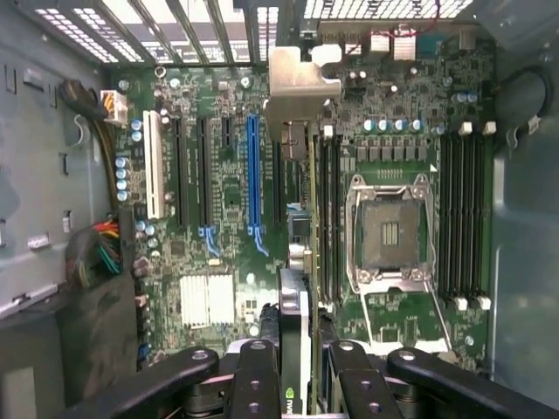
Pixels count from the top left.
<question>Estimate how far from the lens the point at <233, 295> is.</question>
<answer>It's 0.296 m away.</answer>
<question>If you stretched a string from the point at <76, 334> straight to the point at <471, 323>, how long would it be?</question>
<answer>Roughly 0.311 m.</answer>
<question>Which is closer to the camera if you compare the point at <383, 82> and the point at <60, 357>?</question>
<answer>Should be the point at <60, 357>.</answer>
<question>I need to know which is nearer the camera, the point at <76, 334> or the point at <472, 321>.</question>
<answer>The point at <76, 334> is nearer the lens.</answer>
